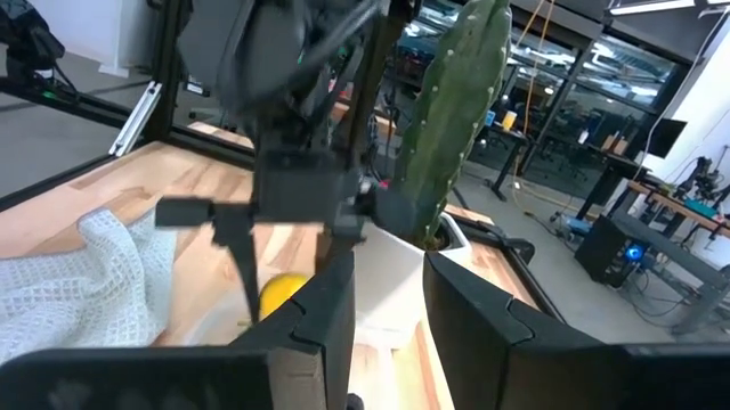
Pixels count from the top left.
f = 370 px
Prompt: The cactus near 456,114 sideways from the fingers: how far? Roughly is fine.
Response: Right 8 cm

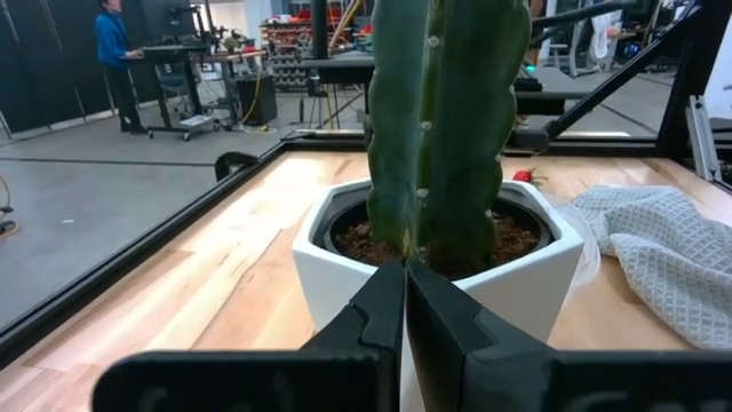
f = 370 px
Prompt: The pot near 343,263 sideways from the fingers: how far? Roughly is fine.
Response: Left 2 cm

